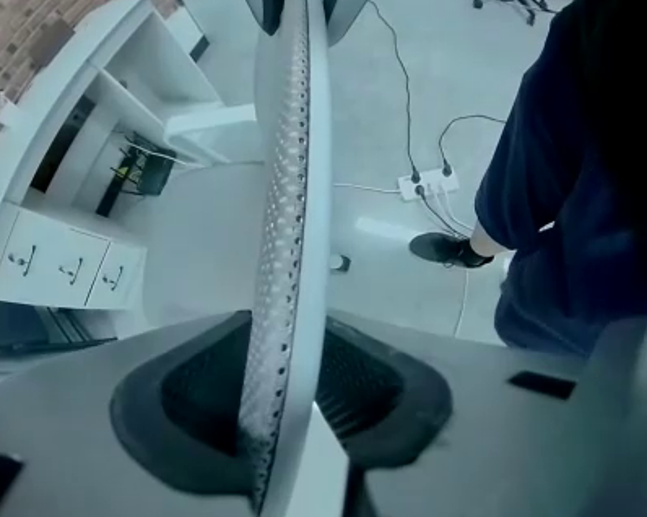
Where in the image can you see a power strip? column 429, row 182
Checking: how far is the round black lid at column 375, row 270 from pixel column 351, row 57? not in view
Work out how far pixel column 90, row 104 is from the camera's viewpoint. 0.667 m
